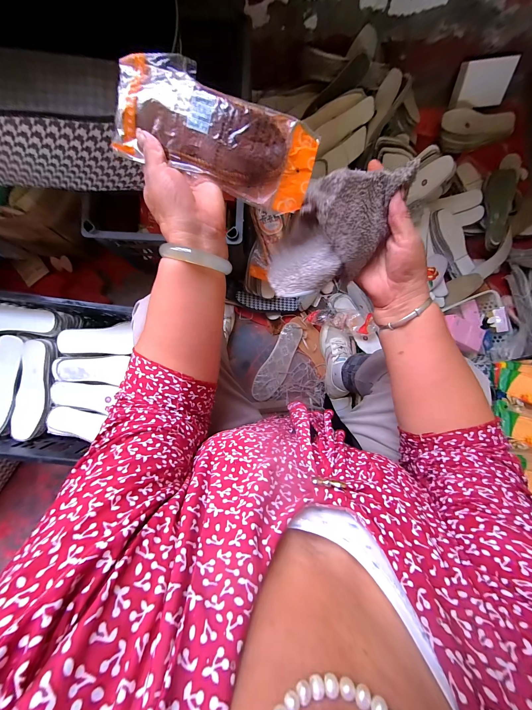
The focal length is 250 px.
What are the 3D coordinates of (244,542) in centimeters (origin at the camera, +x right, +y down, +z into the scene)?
(-1.4, 12.3, 16.5)

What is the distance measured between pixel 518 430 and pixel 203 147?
654mm

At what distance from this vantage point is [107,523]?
0.162 metres

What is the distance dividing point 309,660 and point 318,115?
989 millimetres

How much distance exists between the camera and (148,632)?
0.417 ft

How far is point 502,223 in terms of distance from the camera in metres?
0.749

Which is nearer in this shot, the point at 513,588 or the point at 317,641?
the point at 317,641

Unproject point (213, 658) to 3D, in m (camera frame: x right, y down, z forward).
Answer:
(-0.025, 0.145, 0.120)

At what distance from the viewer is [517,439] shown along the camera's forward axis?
0.450 meters

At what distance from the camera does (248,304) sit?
2.458ft

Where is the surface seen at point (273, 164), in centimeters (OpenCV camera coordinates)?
(0.8, -19.8, 26.0)

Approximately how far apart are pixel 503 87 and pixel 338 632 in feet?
4.474

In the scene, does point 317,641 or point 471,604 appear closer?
point 317,641

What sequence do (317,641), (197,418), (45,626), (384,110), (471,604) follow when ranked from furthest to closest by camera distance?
1. (384,110)
2. (197,418)
3. (471,604)
4. (317,641)
5. (45,626)

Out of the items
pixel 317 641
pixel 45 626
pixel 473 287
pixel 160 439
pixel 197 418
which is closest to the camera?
pixel 45 626

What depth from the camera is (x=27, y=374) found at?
0.586 m

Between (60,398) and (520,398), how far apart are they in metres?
0.979

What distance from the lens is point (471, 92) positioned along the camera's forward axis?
0.762 metres

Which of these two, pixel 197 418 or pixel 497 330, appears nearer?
pixel 197 418

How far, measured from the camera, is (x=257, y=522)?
179mm

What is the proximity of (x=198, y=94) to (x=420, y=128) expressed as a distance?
3.057ft

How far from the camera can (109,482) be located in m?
0.190

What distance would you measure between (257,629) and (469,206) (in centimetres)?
108.5
